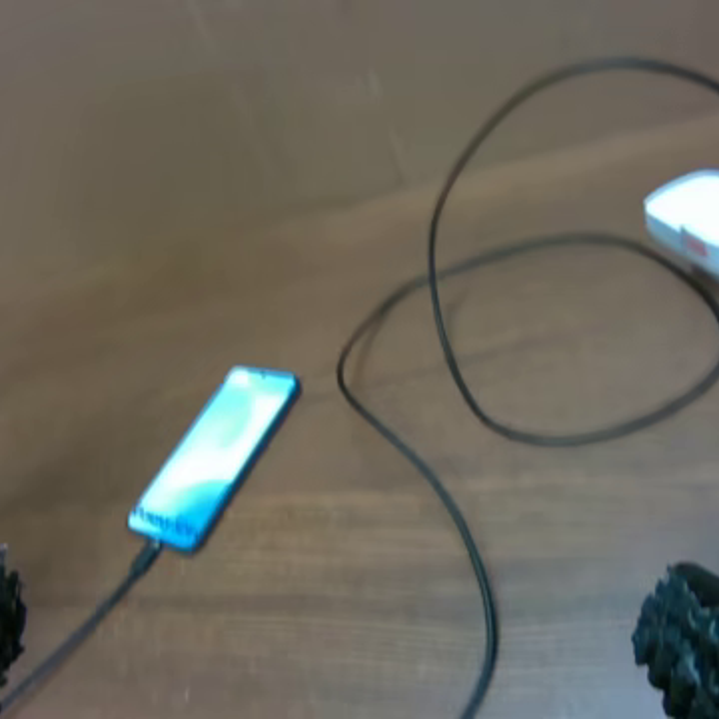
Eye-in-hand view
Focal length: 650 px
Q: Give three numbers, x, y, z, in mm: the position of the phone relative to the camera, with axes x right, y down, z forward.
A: (-119, 108, 469)
